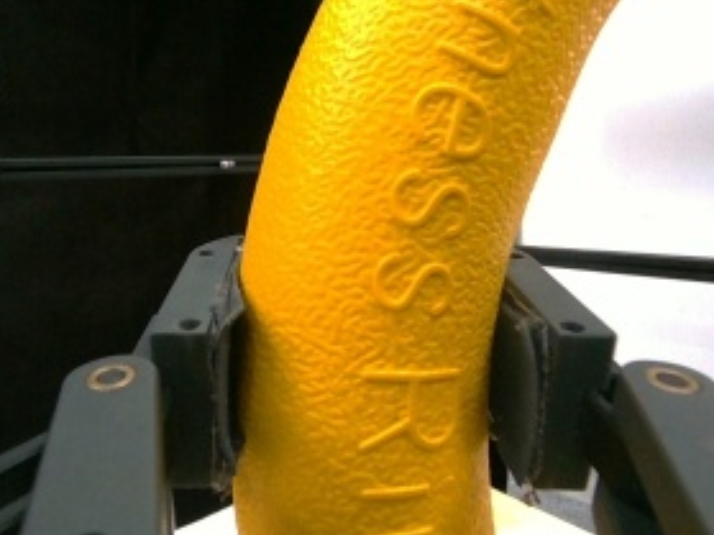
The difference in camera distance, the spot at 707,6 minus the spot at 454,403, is one hundred eleven centimetres.
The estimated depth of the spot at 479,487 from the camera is nine centimetres.
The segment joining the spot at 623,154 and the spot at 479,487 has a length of one hundred thirty-nine centimetres.
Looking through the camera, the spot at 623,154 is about one hundred thirty-one centimetres away.
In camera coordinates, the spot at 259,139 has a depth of one hundred twenty-four centimetres.
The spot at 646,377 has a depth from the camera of seven centimetres.
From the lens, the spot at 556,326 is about eight centimetres away.
